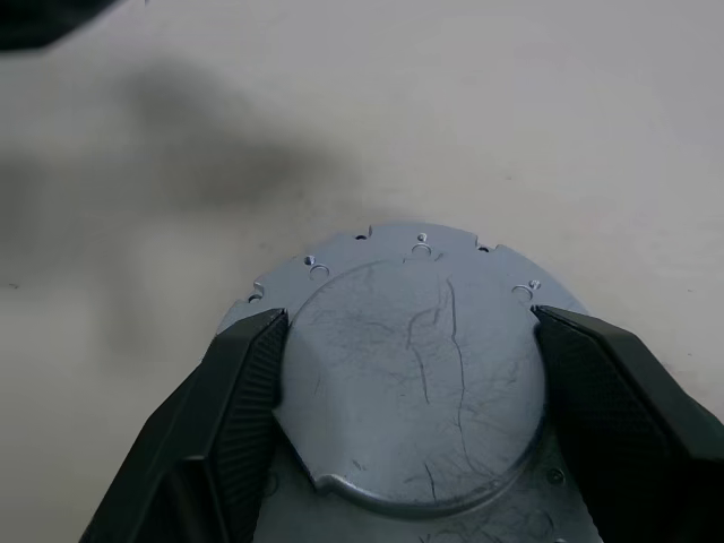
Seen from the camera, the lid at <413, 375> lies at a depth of 3.4 inches.
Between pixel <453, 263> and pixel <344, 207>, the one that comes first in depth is pixel <453, 263>.
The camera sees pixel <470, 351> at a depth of 3.5 inches.
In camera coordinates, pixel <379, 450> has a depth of 3.1 inches.
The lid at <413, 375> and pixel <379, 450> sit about 0.6 inches from each other.
